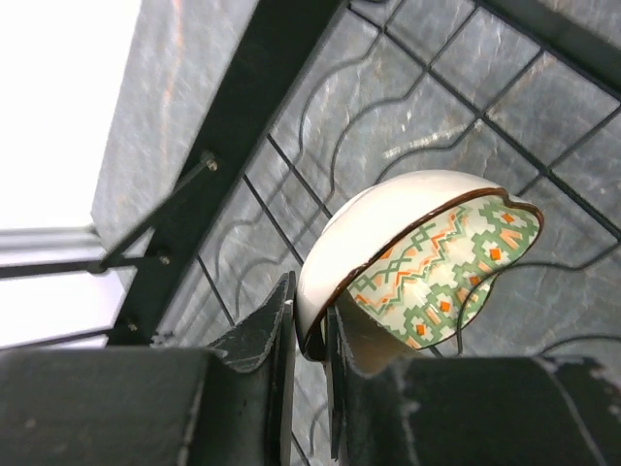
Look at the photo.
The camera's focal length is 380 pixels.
Along the optical axis, the spot at pixel (400,63) is offset behind the spot at pixel (348,446) by 139 mm.
Measured from the camera, the small patterned oval dish seen at (427,262) is 177 mm away.
Of the spot at pixel (287,102) and the spot at pixel (237,262), the one with the larger depth is the spot at pixel (237,262).
distance from the spot at pixel (400,63) to the small patterned oval dish seen at (427,262) is roughly 113 mm
The depth of the spot at pixel (310,123) is 255 mm.
The spot at pixel (310,123) lies at a distance from the spot at pixel (287,102) of about 28 mm.
The spot at pixel (378,45) and the spot at pixel (237,262) sit about 192 mm from each other.
Comparing the spot at pixel (378,45) with the spot at pixel (139,130), the object at greater depth is the spot at pixel (139,130).
